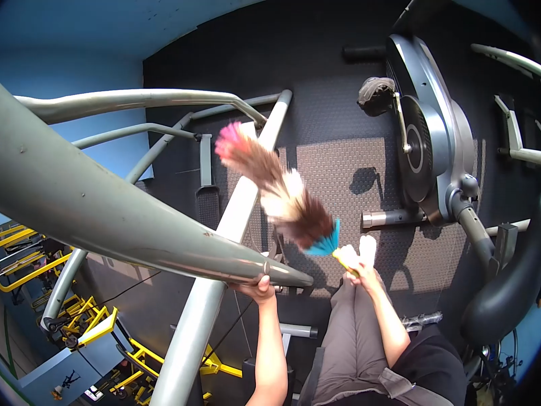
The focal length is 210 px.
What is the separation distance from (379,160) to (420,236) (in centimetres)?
44.9

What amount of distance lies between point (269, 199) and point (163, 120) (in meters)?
1.242

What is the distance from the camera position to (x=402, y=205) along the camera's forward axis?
0.800 m

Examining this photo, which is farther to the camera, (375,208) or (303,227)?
(375,208)

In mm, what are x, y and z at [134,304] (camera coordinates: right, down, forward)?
(-1672, 1298, 1983)

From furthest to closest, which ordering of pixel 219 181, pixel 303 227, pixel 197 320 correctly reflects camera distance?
1. pixel 219 181
2. pixel 303 227
3. pixel 197 320

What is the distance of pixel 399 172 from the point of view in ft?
2.488

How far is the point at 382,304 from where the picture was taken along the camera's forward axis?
1.274ft

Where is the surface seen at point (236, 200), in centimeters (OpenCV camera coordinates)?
(-6.7, -0.6, 40.2)

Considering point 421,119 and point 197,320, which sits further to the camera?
point 421,119

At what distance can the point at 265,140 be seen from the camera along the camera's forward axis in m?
0.555

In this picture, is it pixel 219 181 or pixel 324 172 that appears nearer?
pixel 324 172

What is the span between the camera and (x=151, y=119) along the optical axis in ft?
4.053

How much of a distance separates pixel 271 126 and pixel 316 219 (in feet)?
1.137

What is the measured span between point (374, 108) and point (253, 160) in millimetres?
416

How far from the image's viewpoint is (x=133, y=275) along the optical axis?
1663 millimetres

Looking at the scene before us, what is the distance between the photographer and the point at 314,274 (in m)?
1.079

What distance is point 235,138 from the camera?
39.5 cm

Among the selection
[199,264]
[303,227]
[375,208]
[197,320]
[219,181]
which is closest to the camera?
[199,264]

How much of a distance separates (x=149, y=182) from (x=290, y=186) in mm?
1252

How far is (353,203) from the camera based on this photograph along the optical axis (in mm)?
924

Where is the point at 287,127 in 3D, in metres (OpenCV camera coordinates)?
(0.083, -0.353, 0.935)

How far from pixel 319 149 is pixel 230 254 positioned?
815mm
